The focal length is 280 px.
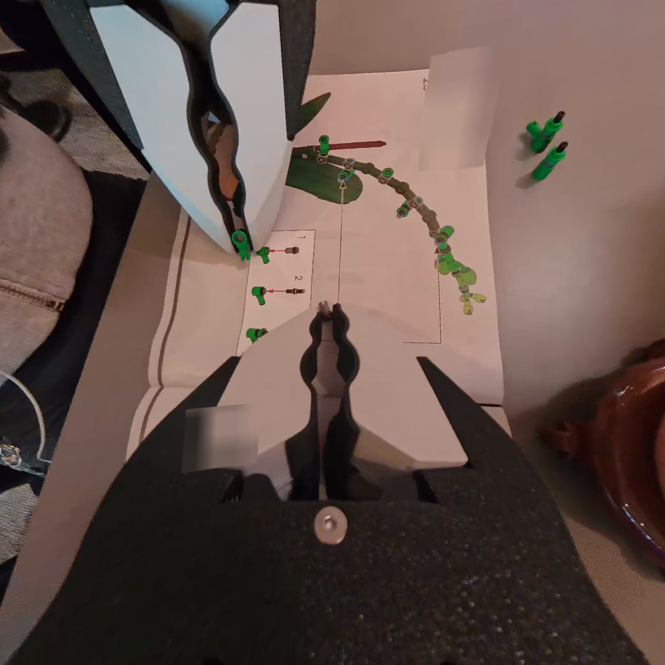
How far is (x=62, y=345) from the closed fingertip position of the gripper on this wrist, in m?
0.251

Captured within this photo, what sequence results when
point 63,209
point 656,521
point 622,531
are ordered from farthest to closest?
point 63,209, point 622,531, point 656,521

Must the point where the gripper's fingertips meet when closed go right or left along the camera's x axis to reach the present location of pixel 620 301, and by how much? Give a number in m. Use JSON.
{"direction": "right", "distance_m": 0.138}

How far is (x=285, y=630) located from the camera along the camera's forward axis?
39 mm

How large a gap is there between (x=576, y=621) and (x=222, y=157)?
0.752ft

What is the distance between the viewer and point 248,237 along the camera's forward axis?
0.148 m

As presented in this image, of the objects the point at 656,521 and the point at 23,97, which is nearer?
the point at 656,521

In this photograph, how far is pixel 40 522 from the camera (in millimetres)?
142

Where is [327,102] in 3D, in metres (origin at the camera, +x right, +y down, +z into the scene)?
(-0.003, -0.145, 0.176)

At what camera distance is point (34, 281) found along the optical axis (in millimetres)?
203

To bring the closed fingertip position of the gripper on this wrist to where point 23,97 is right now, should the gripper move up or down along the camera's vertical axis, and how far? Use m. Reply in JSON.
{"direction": "up", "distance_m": 1.067}

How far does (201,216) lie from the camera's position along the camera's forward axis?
0.137m

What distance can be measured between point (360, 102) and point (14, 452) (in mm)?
430

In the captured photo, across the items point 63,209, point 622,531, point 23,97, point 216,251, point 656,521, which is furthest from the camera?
point 23,97

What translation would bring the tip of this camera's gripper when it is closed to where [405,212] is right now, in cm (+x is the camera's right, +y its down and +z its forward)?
(4.2, -5.6, 1.2)

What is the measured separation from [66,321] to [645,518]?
368 millimetres

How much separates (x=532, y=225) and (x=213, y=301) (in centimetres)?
17.6

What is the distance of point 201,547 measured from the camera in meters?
0.047

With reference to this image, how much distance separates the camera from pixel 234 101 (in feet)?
0.375

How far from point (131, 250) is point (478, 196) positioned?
0.205 metres

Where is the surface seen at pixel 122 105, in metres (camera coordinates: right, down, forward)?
(-0.083, -0.090, 0.110)

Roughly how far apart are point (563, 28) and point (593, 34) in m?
0.017

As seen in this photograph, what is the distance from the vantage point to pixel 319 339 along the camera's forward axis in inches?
4.65

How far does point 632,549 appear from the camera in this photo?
11.2 centimetres

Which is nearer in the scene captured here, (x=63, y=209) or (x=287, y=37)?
(x=287, y=37)

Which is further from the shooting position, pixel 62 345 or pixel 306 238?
pixel 62 345

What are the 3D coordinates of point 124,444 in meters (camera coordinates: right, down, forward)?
(-0.109, 0.059, 0.146)
